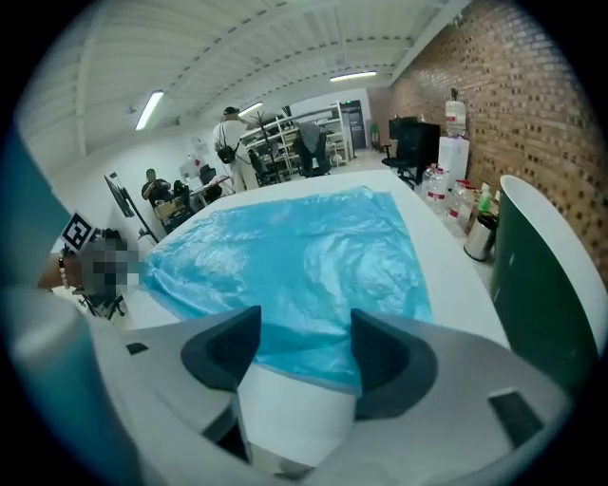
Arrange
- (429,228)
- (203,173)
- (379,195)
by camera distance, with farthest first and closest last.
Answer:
(203,173), (379,195), (429,228)

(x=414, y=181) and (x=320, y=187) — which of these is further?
(x=414, y=181)

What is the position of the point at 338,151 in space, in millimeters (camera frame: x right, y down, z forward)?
(1023, -2778, 3963)

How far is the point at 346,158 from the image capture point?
398.3 centimetres

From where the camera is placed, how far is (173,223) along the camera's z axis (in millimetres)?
2075

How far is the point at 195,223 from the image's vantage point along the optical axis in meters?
0.445

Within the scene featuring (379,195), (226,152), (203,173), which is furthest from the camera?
(203,173)

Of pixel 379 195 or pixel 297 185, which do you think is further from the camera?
pixel 297 185

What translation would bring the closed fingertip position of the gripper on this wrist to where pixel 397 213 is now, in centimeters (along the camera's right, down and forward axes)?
(15.9, -9.9, 10.4)

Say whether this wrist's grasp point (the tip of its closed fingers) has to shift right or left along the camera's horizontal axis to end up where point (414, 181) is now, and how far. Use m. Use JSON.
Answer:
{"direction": "right", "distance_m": 1.835}

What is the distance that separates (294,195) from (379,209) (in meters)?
0.243

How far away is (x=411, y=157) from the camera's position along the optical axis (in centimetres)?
169.6

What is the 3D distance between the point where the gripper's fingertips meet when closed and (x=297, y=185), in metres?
0.436

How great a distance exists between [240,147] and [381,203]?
255.5 cm

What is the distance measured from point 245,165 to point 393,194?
248.6 centimetres

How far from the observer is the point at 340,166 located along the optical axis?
3.925 meters

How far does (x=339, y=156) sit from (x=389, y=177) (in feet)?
14.448

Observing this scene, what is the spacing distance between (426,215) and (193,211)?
343.6 cm

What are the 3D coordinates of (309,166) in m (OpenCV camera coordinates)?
(0.056, -1.183, 2.128)

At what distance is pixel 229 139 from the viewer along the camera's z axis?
1.788 m

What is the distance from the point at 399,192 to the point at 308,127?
212.4 cm

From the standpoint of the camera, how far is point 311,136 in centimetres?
179.7

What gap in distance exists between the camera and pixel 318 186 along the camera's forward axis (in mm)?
407

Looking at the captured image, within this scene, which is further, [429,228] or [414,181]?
[414,181]

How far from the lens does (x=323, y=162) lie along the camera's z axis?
210.4 centimetres

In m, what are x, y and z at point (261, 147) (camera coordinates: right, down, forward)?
(-1.448, -3.076, 4.124)
